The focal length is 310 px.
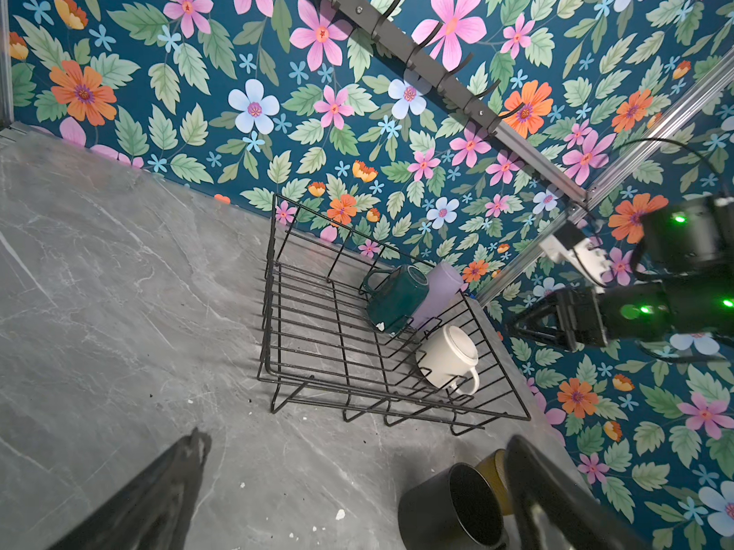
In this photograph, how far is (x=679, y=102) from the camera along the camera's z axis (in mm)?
752

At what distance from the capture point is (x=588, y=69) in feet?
2.155

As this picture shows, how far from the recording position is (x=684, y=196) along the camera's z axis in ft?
2.397

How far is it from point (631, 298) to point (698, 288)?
0.050 meters

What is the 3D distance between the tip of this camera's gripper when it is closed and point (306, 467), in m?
0.330

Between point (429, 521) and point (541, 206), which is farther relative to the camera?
point (541, 206)

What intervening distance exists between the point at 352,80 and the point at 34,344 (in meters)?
0.580

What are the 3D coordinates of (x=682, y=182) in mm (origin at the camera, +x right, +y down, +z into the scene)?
(723, -198, 739)

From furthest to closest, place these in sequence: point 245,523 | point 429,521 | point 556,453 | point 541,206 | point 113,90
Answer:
1. point 541,206
2. point 556,453
3. point 113,90
4. point 429,521
5. point 245,523

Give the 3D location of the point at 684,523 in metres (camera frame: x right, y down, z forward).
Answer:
(0.605, 0.443, 0.607)

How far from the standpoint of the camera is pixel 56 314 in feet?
1.061

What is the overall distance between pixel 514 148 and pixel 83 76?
2.692 ft

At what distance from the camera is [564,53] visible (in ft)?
2.052

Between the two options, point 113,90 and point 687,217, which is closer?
point 687,217

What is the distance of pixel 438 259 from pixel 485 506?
635 mm

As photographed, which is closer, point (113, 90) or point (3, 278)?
point (3, 278)

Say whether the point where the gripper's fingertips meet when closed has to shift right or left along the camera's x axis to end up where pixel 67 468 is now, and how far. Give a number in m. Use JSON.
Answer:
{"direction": "left", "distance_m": 0.256}

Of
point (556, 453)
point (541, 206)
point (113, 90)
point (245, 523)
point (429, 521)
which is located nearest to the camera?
point (245, 523)

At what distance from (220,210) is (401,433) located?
50.7cm

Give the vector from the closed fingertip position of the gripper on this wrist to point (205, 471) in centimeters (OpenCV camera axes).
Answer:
(-16.3, 13.9, 21.5)

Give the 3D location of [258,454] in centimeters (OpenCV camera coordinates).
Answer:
(-12.6, 19.5, 34.8)

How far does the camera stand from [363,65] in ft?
1.851

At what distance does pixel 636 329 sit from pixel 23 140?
85.8 centimetres

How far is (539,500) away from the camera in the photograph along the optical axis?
7.8cm

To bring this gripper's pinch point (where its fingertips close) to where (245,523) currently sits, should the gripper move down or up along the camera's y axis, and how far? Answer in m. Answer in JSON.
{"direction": "down", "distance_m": 0.182}

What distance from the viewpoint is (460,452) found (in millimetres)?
532

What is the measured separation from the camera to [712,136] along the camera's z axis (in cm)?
71.9
